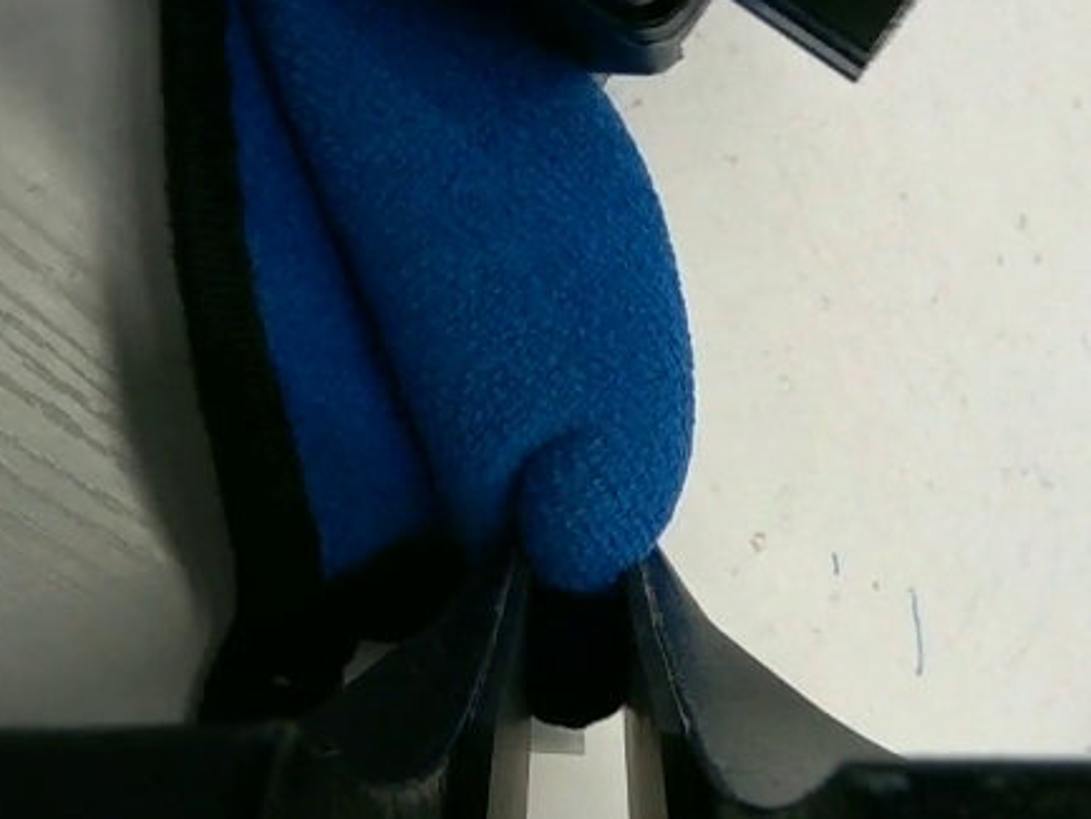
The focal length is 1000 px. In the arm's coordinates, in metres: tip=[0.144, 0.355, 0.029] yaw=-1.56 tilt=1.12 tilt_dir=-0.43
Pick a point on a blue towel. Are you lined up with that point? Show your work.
Blue towel: pixel (462, 255)
Where the gripper would land if lowered straight down: (489, 560)
Error right in the image ≈ -0.028 m
Error up in the image ≈ 0.041 m
Image right, in the arm's axes = (cos(yaw), sin(yaw)) = (cos(-1.56), sin(-1.56)) = (0.011, -1.000)
Image up, in the arm's axes = (-sin(yaw), cos(yaw)) = (1.000, 0.011)
Move = error right × image right + error up × image up = -0.028 × (0.011, -1.000) + 0.041 × (1.000, 0.011) = (0.041, 0.028) m
Goal = tip + move = (0.144, 0.355) + (0.041, 0.028) = (0.185, 0.383) m
Distance to move = √(0.041² + 0.028²) = 0.050 m
Lined up (within 0.02 m)? 0.050 ≥ 0.02, so no
